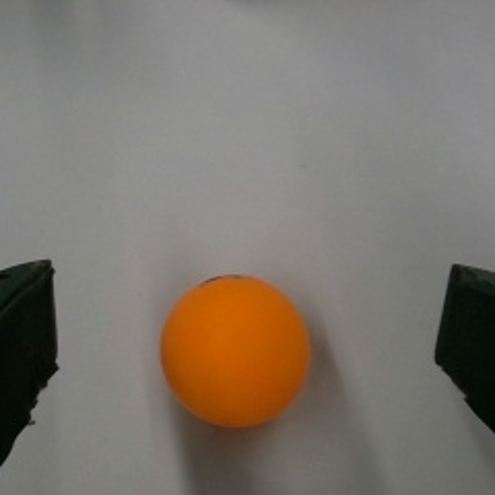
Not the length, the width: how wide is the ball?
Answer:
0.039 m or so.
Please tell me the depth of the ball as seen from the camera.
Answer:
It's 0.110 m away.
